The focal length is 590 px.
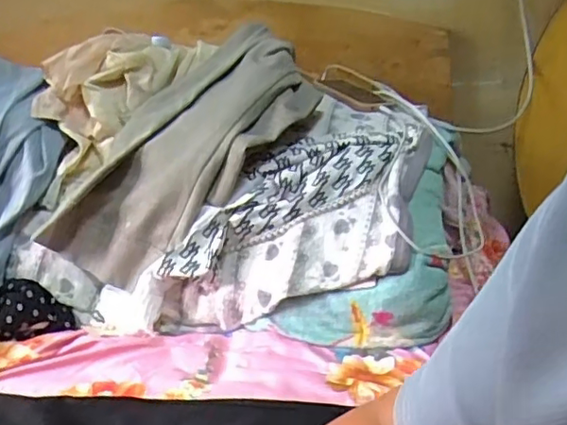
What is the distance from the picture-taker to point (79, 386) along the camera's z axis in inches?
30.86

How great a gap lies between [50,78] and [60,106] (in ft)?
0.210

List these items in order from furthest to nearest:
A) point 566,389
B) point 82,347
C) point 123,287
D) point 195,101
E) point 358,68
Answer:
1. point 358,68
2. point 195,101
3. point 123,287
4. point 82,347
5. point 566,389

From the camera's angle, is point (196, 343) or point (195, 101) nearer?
point (196, 343)

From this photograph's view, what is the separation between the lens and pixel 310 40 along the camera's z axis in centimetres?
137.8

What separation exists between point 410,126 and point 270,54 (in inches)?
11.18

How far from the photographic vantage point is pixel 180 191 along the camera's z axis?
961 millimetres

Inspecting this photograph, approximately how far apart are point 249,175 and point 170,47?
1.231 ft

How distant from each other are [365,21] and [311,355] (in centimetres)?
84.5

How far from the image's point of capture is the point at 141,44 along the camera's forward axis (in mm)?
1135

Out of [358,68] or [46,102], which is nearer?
[46,102]

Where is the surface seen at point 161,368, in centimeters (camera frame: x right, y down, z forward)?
(-16.6, 21.2, 80.6)

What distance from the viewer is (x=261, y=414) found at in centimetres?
71.3

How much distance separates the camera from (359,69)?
1.419 m

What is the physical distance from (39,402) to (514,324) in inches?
25.48

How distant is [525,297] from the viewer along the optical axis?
28.8cm

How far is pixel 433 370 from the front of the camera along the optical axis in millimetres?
373

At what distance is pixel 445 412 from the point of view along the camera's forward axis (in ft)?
1.158

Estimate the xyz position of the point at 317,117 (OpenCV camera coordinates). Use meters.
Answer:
(0.061, -0.173, 1.081)

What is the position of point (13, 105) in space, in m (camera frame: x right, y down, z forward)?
(-0.478, -0.190, 1.054)

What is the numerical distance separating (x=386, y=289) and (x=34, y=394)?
0.486 metres

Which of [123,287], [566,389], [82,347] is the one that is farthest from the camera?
[123,287]

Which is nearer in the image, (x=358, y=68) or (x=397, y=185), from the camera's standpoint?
(x=397, y=185)
